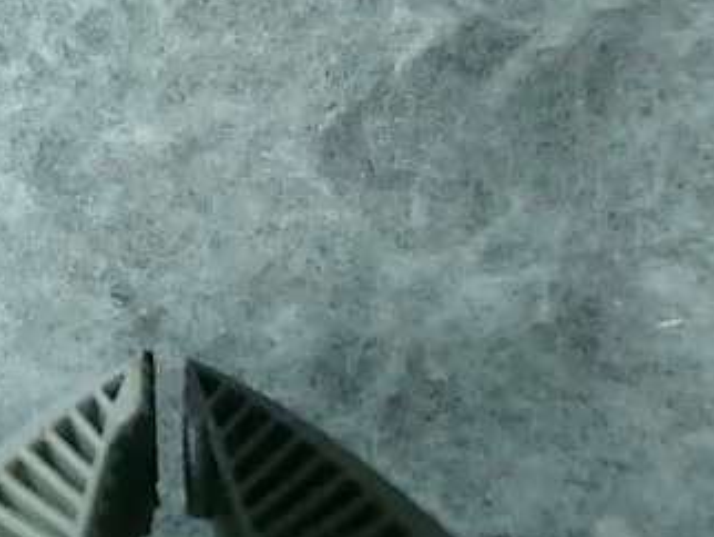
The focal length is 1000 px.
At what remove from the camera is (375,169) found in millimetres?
155

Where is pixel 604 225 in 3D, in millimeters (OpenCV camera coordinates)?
(37, -6, 155)

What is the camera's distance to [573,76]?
6.28 inches

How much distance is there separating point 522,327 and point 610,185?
2.6cm

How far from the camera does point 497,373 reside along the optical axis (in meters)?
0.149

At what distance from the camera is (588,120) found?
0.158 metres

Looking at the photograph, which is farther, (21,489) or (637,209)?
(637,209)

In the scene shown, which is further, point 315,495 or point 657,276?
point 657,276

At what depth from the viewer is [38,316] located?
147 mm

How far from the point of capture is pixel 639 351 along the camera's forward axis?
151mm

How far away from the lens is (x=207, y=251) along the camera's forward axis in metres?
0.151

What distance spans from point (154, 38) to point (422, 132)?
0.148ft

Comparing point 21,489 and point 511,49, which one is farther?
point 511,49

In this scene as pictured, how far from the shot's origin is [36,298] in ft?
0.485

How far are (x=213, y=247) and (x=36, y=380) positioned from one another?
0.109 ft

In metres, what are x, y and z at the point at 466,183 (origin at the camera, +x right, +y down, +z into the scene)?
(0.017, -0.013, 0.155)

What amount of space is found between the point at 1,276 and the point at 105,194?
2.0cm

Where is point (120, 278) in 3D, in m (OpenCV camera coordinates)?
(-0.036, 0.002, 0.149)

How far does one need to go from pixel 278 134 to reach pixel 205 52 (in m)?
0.018

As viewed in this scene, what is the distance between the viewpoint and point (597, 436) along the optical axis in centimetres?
14.8

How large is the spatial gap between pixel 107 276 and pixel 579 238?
7.2cm
